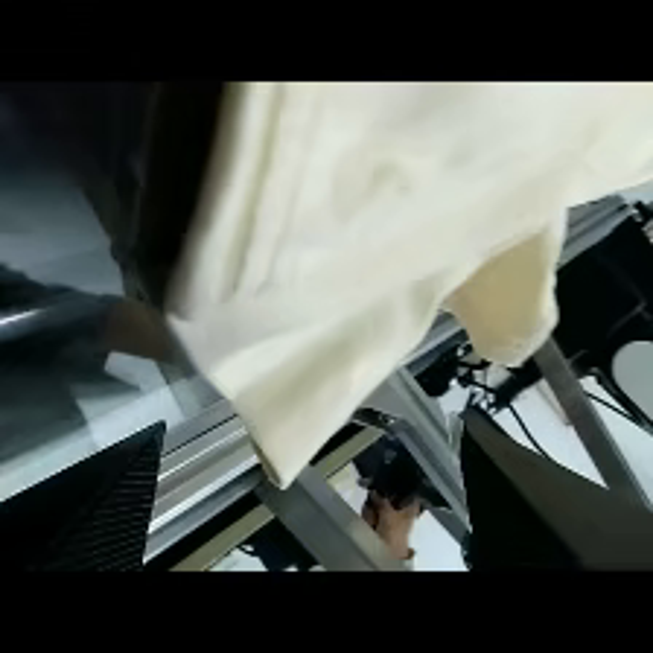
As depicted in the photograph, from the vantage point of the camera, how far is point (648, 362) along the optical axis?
61.3cm

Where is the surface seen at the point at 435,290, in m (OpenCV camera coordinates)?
(0.045, -0.016, 0.239)

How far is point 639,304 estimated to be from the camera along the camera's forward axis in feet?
2.052

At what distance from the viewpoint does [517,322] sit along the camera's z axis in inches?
11.27

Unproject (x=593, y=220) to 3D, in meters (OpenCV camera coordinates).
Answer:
(0.277, -0.112, 0.670)

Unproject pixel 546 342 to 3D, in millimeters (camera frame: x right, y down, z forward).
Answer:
(169, 4, 488)

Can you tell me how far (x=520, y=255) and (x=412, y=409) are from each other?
0.133 m

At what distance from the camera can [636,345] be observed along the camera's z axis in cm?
61.7

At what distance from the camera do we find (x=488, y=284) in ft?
0.926

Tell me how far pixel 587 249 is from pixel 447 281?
0.461 metres

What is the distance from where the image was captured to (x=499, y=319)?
289 mm

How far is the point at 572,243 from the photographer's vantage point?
61.3 centimetres

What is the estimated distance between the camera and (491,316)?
11.42 inches

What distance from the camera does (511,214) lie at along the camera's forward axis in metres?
0.237
